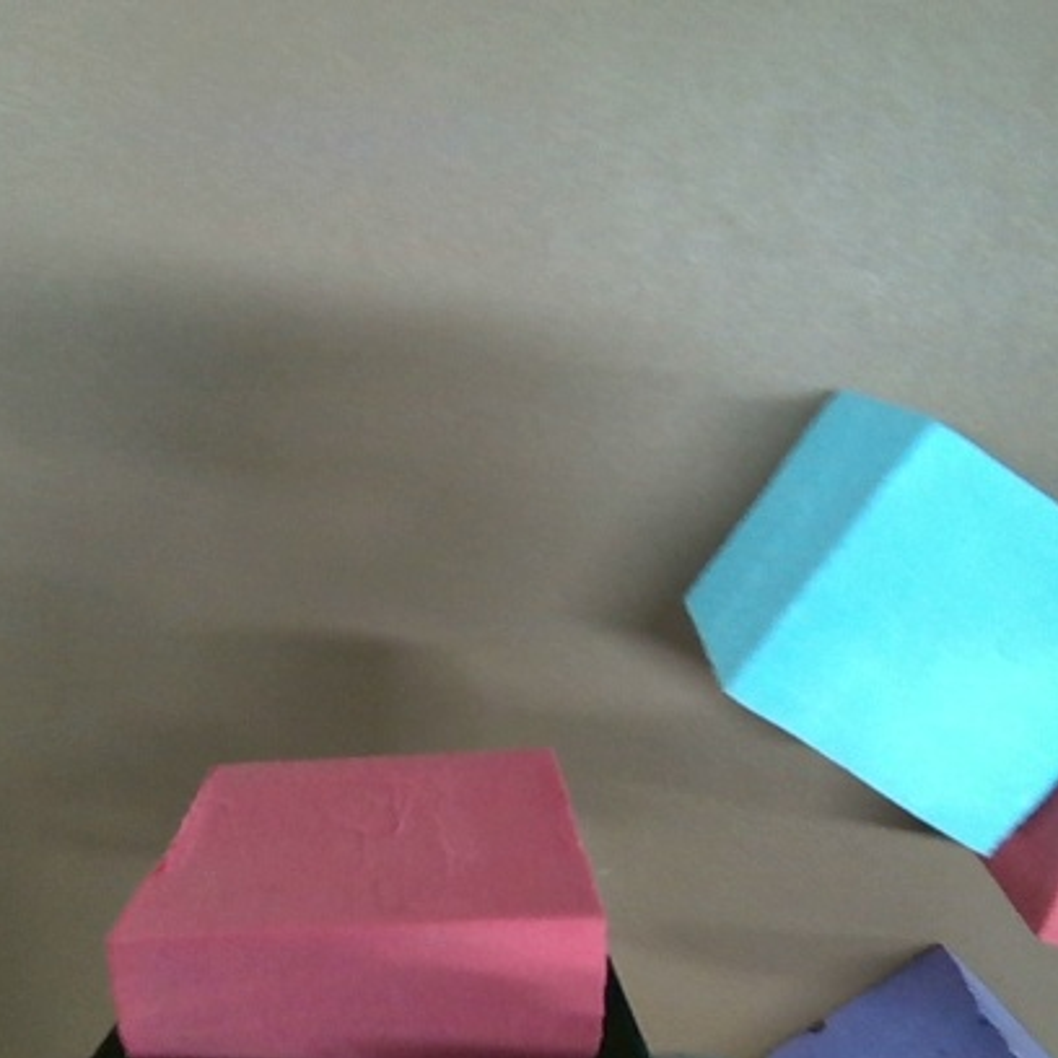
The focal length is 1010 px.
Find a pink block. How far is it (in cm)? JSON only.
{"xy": [361, 945], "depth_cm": 12.0}
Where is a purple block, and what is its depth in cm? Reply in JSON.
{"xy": [927, 1035], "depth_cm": 23.7}
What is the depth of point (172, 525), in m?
0.24
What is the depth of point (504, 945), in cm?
12.0
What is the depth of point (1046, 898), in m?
0.19
